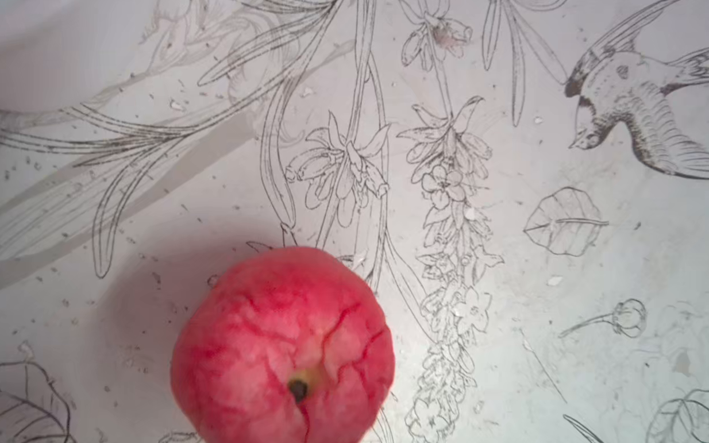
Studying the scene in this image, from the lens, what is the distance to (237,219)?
0.160 meters

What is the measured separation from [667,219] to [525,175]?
93 mm

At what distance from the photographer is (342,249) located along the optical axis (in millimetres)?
170

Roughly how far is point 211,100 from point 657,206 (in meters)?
0.236

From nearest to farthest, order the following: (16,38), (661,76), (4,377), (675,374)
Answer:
(16,38)
(4,377)
(675,374)
(661,76)

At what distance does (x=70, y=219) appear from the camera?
0.143 meters

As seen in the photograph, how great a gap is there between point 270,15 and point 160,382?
0.151 m

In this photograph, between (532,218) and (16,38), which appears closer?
(16,38)

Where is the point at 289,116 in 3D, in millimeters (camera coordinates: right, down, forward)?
(-29, -42, 172)

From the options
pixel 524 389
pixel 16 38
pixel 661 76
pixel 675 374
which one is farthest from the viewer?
pixel 661 76

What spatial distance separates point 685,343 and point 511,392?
112 mm

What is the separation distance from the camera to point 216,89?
165 mm

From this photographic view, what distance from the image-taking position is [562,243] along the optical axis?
7.94 inches

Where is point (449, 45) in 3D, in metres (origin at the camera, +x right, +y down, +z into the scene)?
(0.045, -0.079, 0.198)

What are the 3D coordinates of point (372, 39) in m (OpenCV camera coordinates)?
(0.007, -0.078, 0.187)

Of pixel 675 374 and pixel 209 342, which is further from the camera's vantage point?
pixel 675 374

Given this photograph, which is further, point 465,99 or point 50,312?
point 465,99

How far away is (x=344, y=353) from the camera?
0.100 m

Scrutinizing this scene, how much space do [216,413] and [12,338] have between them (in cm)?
10.0

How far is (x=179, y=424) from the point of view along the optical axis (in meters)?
0.143

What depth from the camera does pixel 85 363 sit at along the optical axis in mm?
138

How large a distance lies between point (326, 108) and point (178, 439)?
143 millimetres

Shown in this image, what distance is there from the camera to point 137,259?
0.148 m
